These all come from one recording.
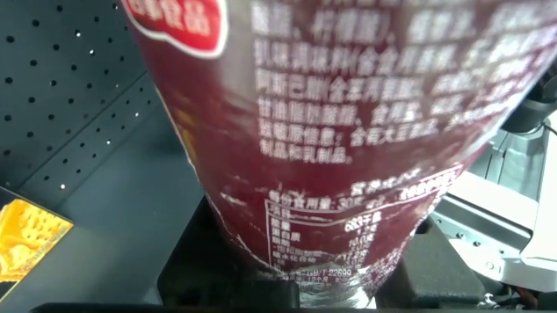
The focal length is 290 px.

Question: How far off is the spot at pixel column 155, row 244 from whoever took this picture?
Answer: 307 millimetres.

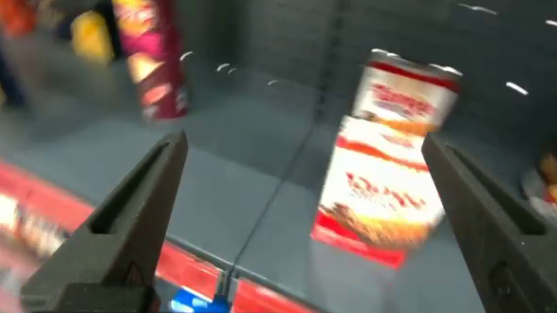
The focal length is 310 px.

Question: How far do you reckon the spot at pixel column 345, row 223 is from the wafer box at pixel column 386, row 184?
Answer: About 68 millimetres, straight-line.

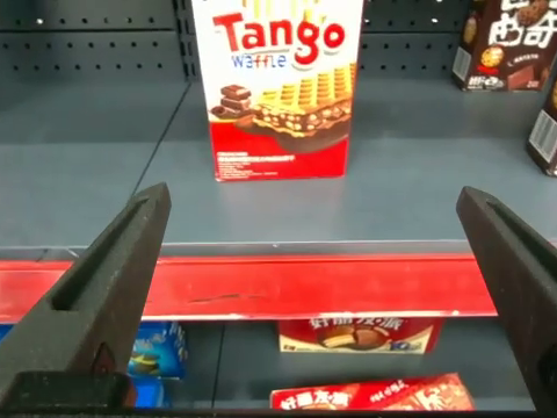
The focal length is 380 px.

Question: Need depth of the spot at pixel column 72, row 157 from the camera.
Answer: About 309 millimetres from the camera.

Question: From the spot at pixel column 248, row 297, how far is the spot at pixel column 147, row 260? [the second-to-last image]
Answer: 243 millimetres

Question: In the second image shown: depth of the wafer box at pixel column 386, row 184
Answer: About 251 millimetres.

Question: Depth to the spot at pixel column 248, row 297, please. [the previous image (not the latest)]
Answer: About 304 millimetres.

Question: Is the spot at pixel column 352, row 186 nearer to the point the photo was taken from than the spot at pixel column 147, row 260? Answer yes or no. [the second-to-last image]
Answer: no

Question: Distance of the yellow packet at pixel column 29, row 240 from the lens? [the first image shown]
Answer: The camera is 265 millimetres from the yellow packet at pixel column 29, row 240.

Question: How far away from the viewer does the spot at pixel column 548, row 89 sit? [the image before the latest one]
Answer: I'd estimate 345 millimetres.

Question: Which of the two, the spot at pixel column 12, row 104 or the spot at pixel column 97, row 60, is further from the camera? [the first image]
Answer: The spot at pixel column 97, row 60 lies farther out.

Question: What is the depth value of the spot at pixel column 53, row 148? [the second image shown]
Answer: The depth is 398 millimetres.

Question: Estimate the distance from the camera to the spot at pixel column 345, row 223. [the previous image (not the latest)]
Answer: Looks like 299 millimetres.

